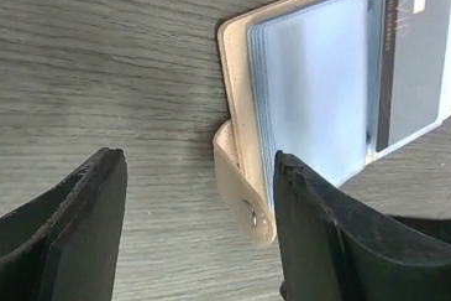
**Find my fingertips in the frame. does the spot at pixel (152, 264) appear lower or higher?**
Lower.

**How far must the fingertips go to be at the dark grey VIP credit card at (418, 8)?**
About 15.1 cm.

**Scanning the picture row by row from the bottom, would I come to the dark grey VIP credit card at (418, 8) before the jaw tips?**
No.

